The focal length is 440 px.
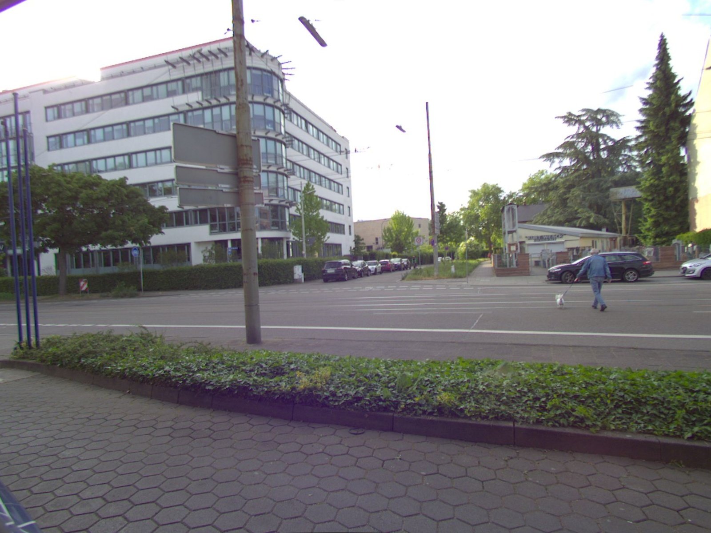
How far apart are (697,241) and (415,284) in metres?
21.8

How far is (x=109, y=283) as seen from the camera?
35121 millimetres

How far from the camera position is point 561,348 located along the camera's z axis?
7680mm

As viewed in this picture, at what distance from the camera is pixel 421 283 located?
28677 millimetres

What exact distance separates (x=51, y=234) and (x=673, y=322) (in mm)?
33944

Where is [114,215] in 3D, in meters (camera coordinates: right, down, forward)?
(-18.71, -3.85, 33.86)

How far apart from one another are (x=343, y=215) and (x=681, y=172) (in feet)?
141

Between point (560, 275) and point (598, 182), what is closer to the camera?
point (560, 275)

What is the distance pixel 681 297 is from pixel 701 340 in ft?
21.7

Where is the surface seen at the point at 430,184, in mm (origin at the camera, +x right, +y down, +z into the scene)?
(5108, -5506, 30604)

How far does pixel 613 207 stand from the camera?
67.1 meters

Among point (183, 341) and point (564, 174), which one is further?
point (564, 174)

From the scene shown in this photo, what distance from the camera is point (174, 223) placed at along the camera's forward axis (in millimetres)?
42826

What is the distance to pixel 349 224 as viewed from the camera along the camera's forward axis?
73.1 meters

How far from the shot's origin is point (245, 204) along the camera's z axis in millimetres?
9198

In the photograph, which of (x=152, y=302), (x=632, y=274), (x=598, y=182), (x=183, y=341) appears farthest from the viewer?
(x=598, y=182)

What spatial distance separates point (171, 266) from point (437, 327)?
34907 millimetres

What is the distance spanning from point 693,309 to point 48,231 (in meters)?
34.4

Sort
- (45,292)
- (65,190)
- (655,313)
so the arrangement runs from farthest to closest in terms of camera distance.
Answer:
1. (45,292)
2. (65,190)
3. (655,313)

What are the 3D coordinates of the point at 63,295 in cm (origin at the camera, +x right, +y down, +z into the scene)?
(-2152, 204, 3197)

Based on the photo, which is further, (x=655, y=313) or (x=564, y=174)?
(x=564, y=174)

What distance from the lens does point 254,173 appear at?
31.9ft

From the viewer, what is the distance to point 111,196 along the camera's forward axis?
98.0 feet
